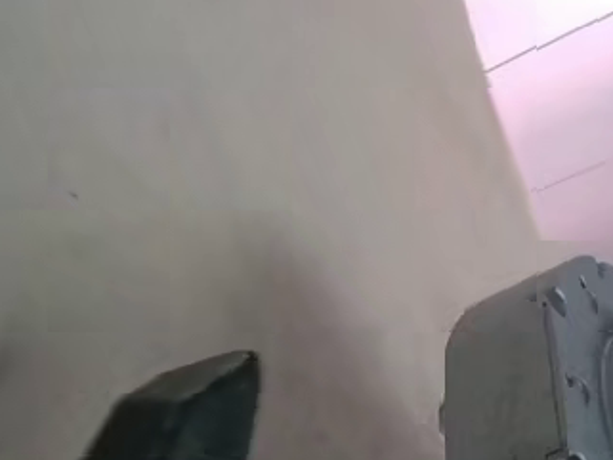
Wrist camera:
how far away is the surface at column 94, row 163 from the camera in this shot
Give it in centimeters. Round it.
roughly 16 centimeters
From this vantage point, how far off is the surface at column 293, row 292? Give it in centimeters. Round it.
roughly 20 centimeters
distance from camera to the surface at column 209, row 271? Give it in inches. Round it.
roughly 7 inches
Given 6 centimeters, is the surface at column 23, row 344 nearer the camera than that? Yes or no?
no
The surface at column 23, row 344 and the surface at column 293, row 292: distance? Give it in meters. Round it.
roughly 0.09 meters
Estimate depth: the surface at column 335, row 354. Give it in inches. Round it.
roughly 8 inches
